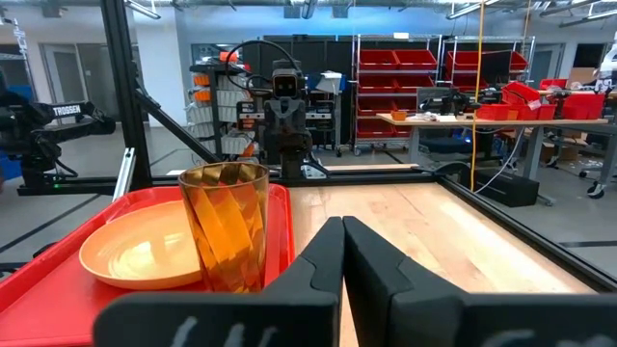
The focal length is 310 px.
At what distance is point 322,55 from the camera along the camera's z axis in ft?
13.90

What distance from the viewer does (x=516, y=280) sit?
386 mm

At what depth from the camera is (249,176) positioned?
330 millimetres

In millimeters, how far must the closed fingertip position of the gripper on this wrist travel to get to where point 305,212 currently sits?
496

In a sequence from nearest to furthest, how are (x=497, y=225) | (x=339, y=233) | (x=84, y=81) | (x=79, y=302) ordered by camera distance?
(x=339, y=233) → (x=79, y=302) → (x=497, y=225) → (x=84, y=81)

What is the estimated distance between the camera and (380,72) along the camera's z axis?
4.03 meters

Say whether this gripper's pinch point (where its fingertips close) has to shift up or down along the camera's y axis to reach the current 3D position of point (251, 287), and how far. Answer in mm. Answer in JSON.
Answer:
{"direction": "down", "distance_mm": 98}

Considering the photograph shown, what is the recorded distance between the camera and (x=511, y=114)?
2412 mm

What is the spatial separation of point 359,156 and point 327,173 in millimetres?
3411

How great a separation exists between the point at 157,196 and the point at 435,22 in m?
5.43

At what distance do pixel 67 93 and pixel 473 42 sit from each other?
230.43 inches

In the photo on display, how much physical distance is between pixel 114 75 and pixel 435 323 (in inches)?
29.97

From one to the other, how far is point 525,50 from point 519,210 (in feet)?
10.11

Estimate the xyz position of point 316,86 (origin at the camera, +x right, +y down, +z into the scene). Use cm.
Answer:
(9.0, -111.6, 388.4)

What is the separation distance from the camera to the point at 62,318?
1.099ft

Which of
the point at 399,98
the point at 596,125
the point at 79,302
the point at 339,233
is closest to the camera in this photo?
the point at 339,233

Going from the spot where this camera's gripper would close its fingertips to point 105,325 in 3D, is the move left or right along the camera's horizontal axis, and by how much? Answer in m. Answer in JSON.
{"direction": "left", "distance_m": 0.034}

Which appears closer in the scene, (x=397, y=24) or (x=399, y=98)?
(x=399, y=98)

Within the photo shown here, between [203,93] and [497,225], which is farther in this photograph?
[203,93]

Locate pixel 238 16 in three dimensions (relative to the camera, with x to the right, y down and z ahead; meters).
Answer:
(-1.127, -2.523, 4.912)

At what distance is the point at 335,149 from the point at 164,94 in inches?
116.25

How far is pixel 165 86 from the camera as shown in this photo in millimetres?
5021

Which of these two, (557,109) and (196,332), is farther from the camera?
(557,109)

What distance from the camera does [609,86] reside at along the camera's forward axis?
2.42m

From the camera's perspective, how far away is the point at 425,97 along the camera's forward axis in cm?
262.8

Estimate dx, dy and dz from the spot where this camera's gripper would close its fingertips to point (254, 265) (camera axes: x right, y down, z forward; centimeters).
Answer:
(-6.6, 7.3, 20.8)

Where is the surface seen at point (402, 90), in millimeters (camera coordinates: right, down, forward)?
(1196, -1100, 3990)
